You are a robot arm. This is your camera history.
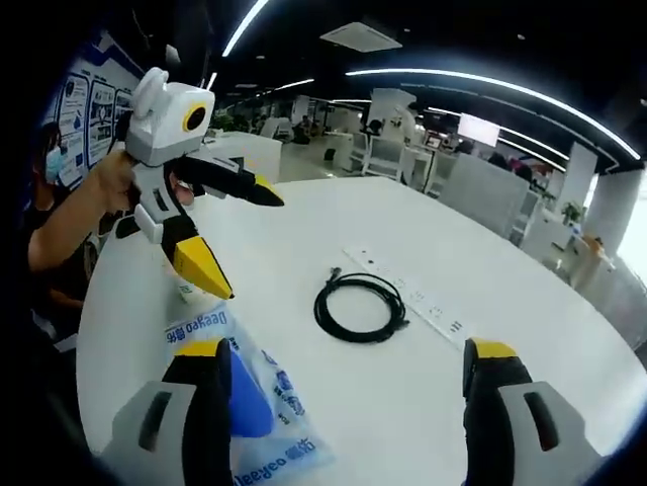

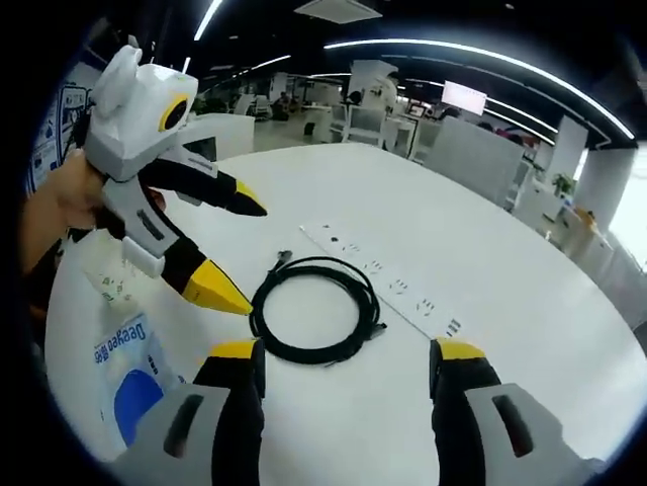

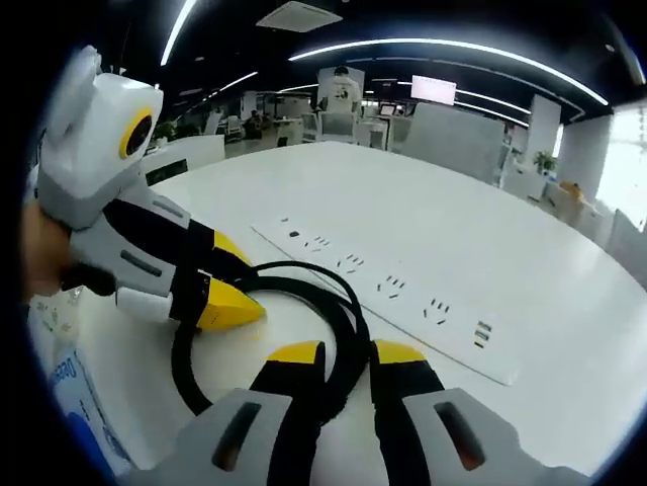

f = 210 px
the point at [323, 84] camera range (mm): 3902
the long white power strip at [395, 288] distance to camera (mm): 172
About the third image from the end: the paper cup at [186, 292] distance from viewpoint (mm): 231
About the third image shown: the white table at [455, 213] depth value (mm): 308
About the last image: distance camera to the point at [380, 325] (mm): 141
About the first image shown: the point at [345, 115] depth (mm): 4711
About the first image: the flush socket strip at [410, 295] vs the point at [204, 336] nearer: point at [204, 336]
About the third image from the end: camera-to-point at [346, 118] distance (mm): 4729
